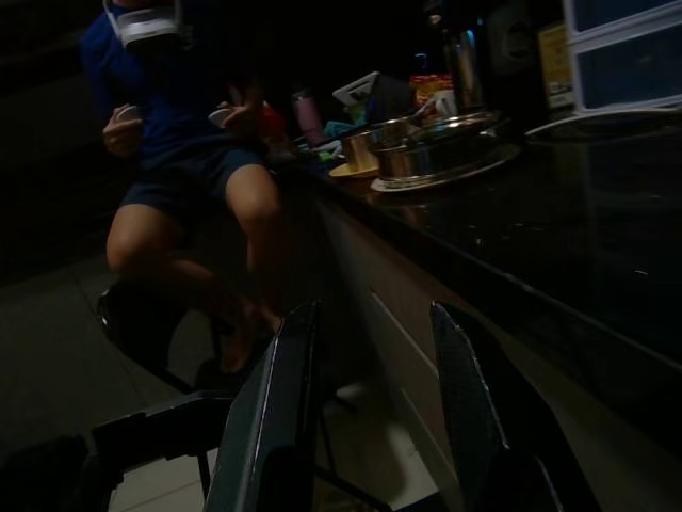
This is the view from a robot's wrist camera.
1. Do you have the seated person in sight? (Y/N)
Y
